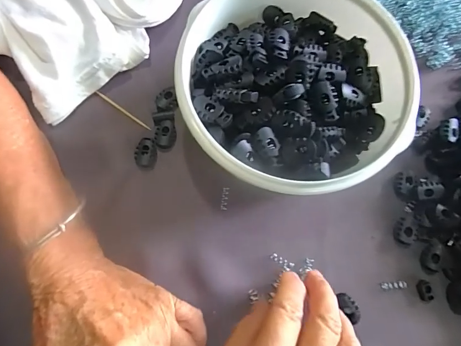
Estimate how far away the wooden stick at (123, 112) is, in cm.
28.9
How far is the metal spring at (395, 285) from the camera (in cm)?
26.2
